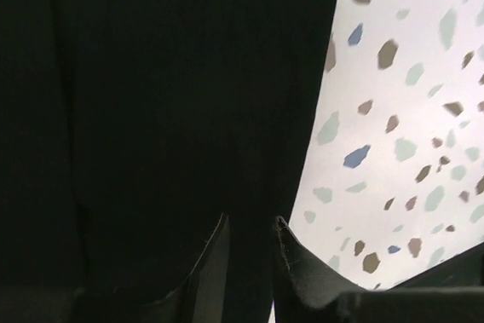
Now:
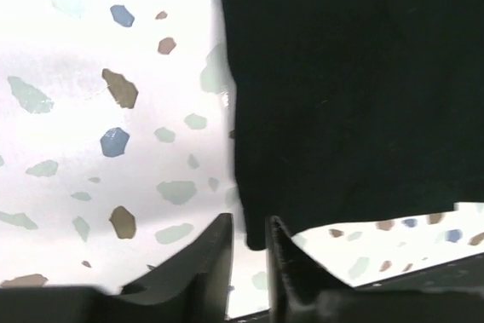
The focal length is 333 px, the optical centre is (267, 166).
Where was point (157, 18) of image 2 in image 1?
out of view
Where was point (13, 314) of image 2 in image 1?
on the gripper
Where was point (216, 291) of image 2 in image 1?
on the gripper
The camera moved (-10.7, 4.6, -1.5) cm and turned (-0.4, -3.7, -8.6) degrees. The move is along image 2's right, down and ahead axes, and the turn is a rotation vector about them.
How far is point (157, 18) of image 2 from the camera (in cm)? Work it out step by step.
In image 1: out of view, so can't triangulate
Depth by eye ≈ 14.2 cm
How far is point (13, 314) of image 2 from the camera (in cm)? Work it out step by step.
In image 1: it moves with the camera, so can't triangulate
Depth by eye ≈ 3.2 cm
